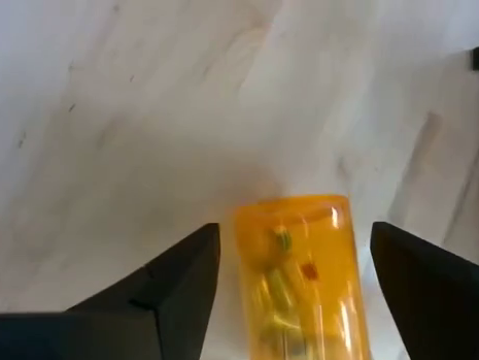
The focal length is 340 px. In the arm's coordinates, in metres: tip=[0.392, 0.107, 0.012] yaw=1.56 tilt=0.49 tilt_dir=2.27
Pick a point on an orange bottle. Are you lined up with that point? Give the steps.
Orange bottle: pixel (295, 270)
Where the gripper would land: (303, 240)
Error right in the image ≈ -0.005 m
Error up in the image ≈ -0.009 m
Image right, in the arm's axes = (cos(yaw), sin(yaw)) = (cos(1.56), sin(1.56)) = (0.011, 1.000)
Image up, in the arm's axes = (-sin(yaw), cos(yaw)) = (-1.000, 0.011)
Move = error right × image right + error up × image up = -0.005 × (0.011, 1.000) + (-0.009) × (-1.000, 0.011) = (0.009, -0.005) m
Target = tip + move = (0.392, 0.107) + (0.009, -0.005) = (0.401, 0.102) m
Distance to move = √(0.009² + (-0.005)²) = 0.010 m
Lined up (within 0.02 m)? 0.010 < 0.02, so yes
